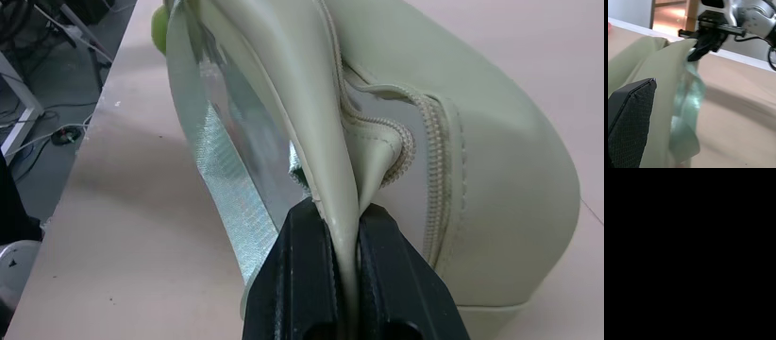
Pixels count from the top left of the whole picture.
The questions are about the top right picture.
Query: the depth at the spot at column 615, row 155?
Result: 64 mm
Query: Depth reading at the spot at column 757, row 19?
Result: 327 mm
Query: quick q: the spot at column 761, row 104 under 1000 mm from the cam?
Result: Yes
